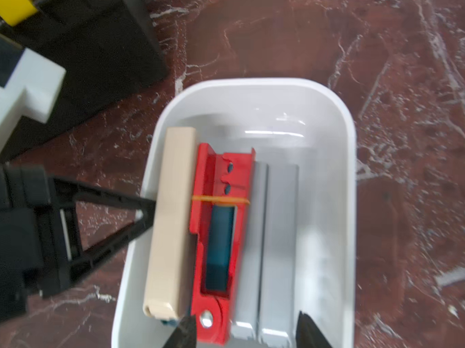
Q: For alignment with the white storage box at column 285, row 117, is a rightward move of the end effector required? (yes/no)
A: yes
Q: Homework: given the wrist camera view, must the robot's hand move up or down to point directly at the white storage box at column 285, row 117?
A: up
Q: what depth is the white storage box at column 285, row 117 at
Round it.
A: 9 in
